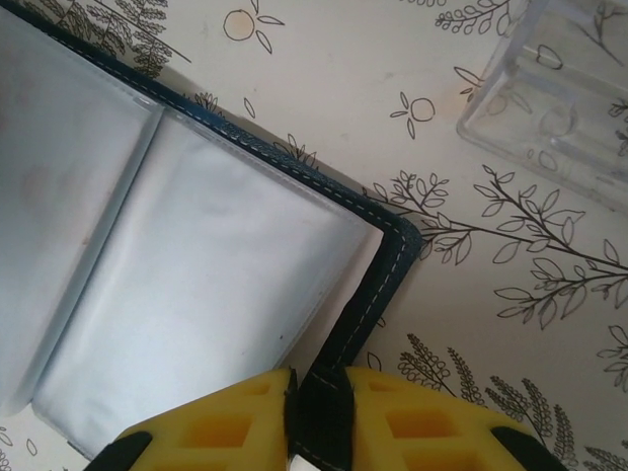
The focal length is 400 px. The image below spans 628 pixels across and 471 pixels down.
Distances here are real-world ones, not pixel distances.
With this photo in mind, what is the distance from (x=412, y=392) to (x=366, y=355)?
2.8 centimetres

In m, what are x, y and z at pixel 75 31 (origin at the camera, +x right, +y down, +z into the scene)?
(-0.068, -0.058, 0.112)

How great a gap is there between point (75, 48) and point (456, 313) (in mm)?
122

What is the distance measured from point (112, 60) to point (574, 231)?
0.127m

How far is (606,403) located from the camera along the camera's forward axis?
0.092 m

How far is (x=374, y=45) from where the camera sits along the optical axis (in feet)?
0.314

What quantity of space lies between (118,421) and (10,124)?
8.3cm

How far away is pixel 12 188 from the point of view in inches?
4.02

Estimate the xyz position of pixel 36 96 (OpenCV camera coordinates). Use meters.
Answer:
(-0.070, -0.035, 0.099)

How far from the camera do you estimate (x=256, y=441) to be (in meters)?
0.060

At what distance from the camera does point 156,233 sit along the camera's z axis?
9.8 cm

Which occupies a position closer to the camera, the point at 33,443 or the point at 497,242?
the point at 497,242

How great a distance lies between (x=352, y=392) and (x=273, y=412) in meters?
0.017

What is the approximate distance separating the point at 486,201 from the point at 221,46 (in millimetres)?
78

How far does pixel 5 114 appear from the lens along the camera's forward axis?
0.331ft

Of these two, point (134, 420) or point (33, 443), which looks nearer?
point (134, 420)

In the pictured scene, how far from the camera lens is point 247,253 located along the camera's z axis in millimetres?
93

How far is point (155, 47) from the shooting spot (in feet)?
0.351

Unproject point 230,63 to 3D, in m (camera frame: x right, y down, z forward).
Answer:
(-0.022, -0.045, 0.103)

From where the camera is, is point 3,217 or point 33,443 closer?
point 3,217

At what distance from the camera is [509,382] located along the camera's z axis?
9.6cm
